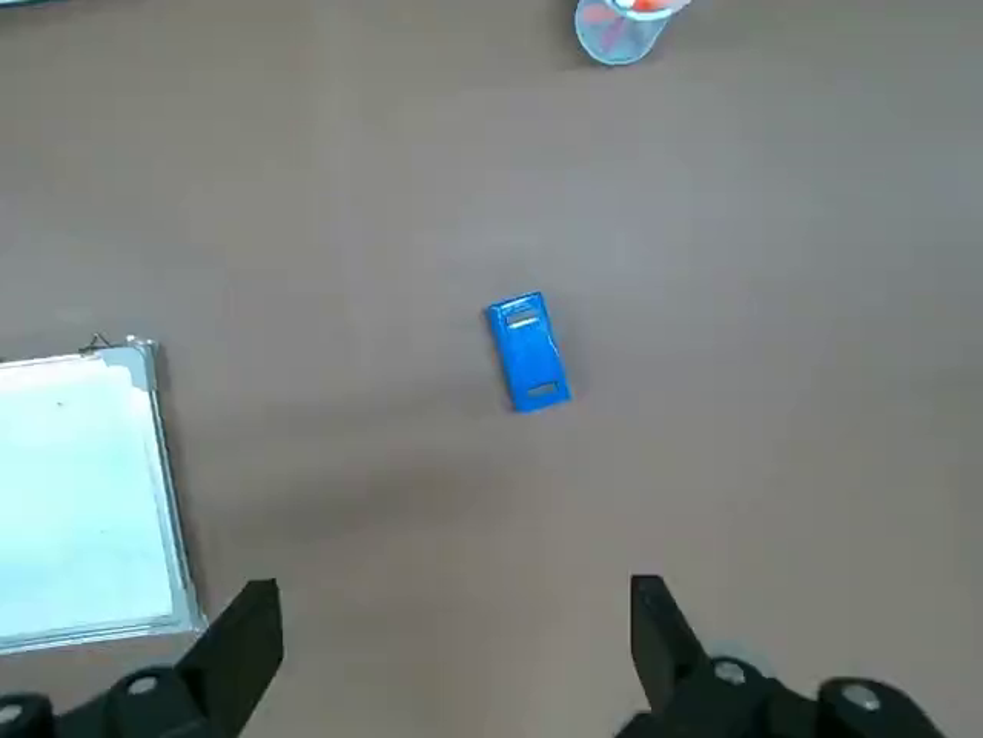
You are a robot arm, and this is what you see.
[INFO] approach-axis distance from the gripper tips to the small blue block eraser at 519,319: 0.41 metres
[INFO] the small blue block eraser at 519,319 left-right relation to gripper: right
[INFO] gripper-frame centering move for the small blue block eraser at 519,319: 0.03 metres right, then 0.06 metres up
